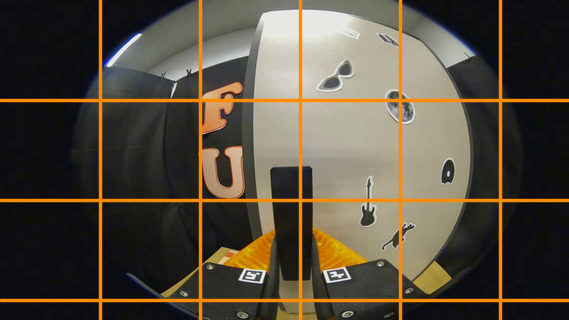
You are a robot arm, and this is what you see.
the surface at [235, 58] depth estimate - 29 inches.
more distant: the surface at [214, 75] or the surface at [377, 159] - The surface at [214, 75].
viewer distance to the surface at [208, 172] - 30 inches.
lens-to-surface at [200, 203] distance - 31 inches.
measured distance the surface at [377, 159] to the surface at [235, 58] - 41 inches.
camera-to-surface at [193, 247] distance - 27 inches.
